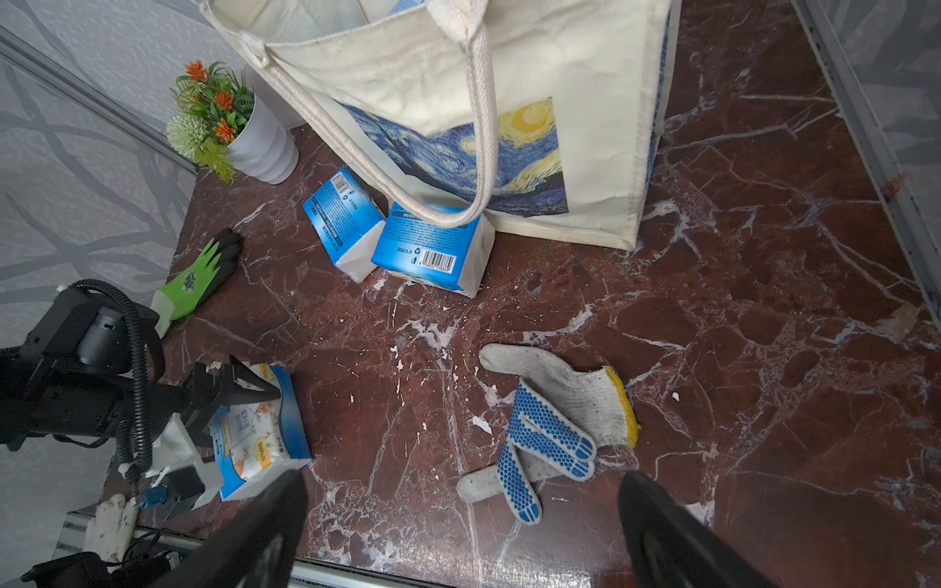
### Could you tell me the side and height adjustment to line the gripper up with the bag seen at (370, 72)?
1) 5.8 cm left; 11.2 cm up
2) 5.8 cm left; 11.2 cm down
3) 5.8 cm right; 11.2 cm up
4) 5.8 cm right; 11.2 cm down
1) 5.8 cm left; 11.2 cm up

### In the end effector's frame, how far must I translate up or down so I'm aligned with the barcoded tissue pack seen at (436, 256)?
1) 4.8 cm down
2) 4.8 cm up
1) 4.8 cm down

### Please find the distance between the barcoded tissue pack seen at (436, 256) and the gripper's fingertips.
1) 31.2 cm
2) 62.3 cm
1) 31.2 cm

